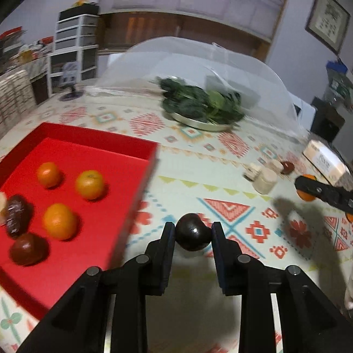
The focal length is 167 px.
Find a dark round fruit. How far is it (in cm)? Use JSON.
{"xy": [193, 235], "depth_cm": 11.0}
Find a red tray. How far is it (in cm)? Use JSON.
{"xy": [91, 136], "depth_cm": 20.7}
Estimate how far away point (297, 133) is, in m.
0.433
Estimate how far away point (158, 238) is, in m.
0.161
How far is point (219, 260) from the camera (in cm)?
8.4
